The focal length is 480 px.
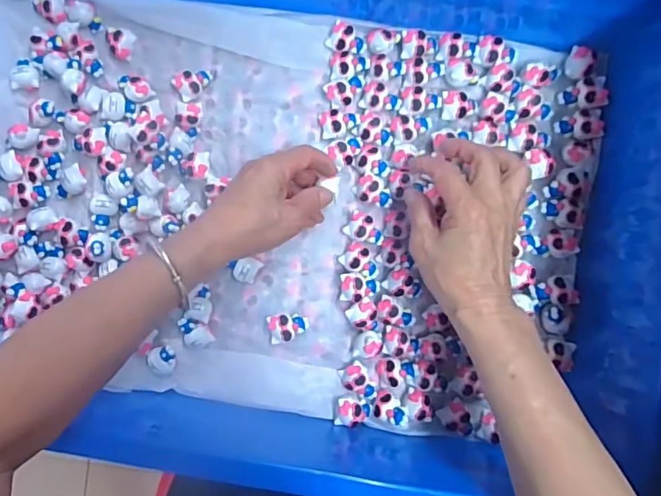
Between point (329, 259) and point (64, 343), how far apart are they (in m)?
0.245

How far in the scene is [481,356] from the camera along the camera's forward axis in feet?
1.173

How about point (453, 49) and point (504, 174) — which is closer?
point (504, 174)

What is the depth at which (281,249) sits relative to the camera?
448 millimetres

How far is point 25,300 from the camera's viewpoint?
383 millimetres

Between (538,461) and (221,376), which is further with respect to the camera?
(221,376)

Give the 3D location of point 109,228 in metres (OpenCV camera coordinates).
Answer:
(-0.204, -0.018, 0.421)

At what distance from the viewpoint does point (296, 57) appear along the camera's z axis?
0.449 meters

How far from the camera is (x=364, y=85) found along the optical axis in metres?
0.447

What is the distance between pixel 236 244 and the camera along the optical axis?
342 mm

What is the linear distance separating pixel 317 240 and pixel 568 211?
216mm

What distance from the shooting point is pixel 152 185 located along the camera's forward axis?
0.421m

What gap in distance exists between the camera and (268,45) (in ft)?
1.451

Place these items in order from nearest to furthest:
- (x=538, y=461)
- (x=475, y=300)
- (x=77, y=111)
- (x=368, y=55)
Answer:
(x=538, y=461)
(x=475, y=300)
(x=77, y=111)
(x=368, y=55)

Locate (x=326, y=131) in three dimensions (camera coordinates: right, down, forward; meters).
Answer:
(-0.005, -0.107, 0.442)

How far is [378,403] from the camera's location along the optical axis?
1.452 feet

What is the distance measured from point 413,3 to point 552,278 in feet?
0.898

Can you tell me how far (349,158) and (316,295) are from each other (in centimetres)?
12.8

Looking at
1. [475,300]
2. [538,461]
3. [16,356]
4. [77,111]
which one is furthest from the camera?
[77,111]

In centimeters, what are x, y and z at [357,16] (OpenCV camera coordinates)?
(2.2, -21.3, 44.5)

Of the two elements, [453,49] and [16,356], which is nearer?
[16,356]

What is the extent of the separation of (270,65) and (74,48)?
0.180 metres

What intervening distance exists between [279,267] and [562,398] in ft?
0.764
